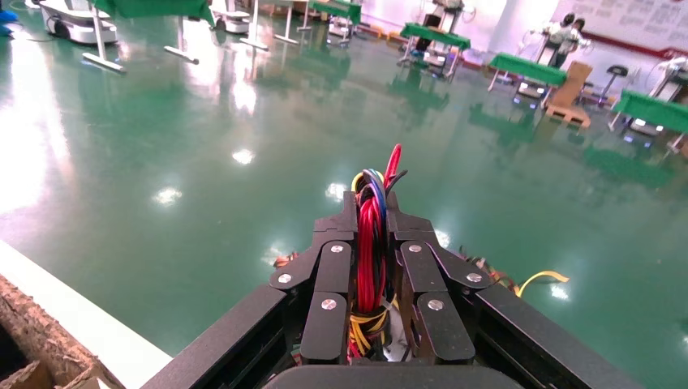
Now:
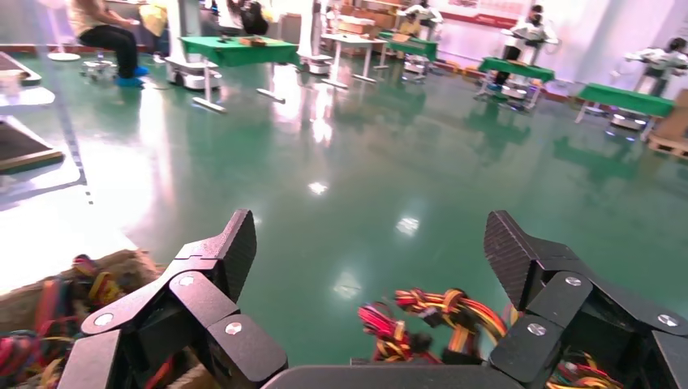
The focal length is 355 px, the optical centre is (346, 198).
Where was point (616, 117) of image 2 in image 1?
[521, 86]
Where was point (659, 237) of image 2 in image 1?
[552, 194]
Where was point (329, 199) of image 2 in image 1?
[254, 169]
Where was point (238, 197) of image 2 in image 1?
[150, 169]
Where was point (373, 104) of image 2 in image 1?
[297, 68]
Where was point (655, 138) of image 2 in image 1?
[552, 106]
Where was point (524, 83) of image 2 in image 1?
[443, 51]
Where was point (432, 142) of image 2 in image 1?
[357, 107]
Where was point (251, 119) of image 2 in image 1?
[158, 81]
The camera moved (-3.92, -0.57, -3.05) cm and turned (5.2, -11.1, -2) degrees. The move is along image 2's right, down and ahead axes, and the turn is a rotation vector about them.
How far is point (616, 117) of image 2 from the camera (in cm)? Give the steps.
Match in image 1: (521, 86)
Lens distortion: small
With the camera's turn undone = (521, 86) rotated by (-5.2, 11.1, 2) degrees = (615, 117)
Parallax in x = 615 - 616 = -1 px, too small to triangulate
Depth: about 484.1 cm
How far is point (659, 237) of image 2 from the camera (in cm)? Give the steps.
Match in image 1: (552, 194)
Lens distortion: small
With the camera's turn undone = (552, 194) rotated by (-5.2, 11.1, 2) degrees = (658, 238)
Parallax in x = 658 - 659 = -1 px, too small to triangulate
Depth: about 240.1 cm
